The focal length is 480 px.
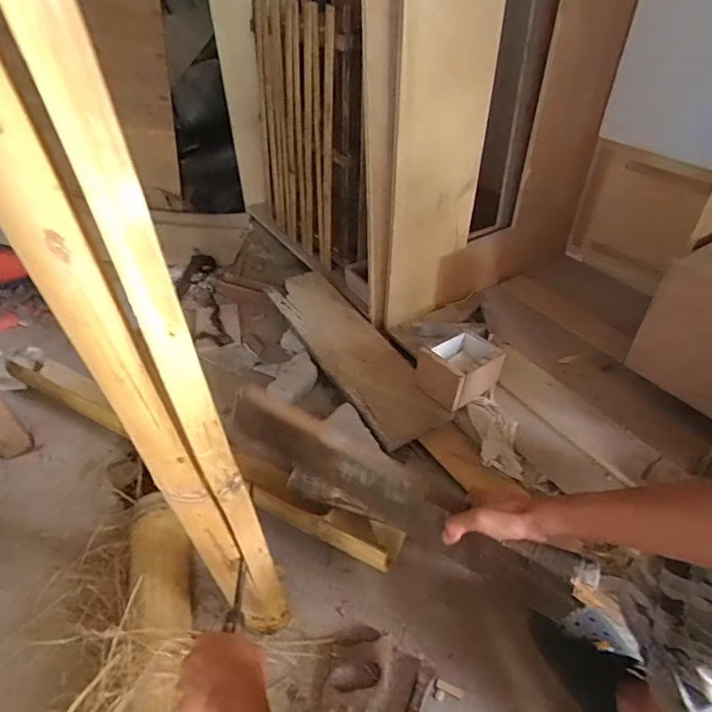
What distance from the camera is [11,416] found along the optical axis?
105.0 centimetres

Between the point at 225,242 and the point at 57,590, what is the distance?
1210 mm

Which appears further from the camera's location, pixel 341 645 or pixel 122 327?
pixel 341 645

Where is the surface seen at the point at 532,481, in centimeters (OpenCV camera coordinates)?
(36.5, 25.9, 99.7)

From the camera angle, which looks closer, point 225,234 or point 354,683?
point 354,683

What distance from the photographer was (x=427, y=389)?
112.3 cm

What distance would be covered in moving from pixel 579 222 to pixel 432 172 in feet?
2.06

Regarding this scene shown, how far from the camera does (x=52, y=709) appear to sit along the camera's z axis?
0.74 meters

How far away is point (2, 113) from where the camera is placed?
0.908ft

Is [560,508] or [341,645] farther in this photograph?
[341,645]

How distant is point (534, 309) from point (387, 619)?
3.079 ft

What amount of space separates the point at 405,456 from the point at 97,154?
0.85 m

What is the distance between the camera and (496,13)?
890 millimetres

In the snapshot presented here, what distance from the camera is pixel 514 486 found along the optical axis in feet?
3.27

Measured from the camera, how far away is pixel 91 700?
0.69 m

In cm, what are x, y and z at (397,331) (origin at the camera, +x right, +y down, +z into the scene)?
(11.2, -6.6, 129.5)

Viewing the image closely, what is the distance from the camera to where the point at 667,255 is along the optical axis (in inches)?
57.14

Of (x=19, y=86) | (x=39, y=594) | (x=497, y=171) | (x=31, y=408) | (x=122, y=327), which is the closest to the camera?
(x=19, y=86)

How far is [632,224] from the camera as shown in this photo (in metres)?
1.39

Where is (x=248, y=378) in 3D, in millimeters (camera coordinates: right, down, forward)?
(-282, 58, 1262)

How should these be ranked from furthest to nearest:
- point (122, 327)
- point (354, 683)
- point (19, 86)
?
1. point (354, 683)
2. point (122, 327)
3. point (19, 86)

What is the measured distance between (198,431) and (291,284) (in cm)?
97.9

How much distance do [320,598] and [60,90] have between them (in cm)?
81.8
